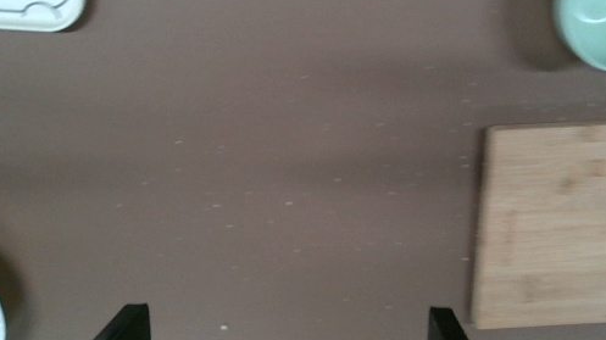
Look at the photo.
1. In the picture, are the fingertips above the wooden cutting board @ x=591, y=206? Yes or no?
No.
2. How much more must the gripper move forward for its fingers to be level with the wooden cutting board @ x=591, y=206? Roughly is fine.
Around 31 cm.
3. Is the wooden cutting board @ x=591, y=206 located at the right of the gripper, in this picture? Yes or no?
Yes.
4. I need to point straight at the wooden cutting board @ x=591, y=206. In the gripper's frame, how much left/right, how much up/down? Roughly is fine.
29 cm to the right, 4 cm down.
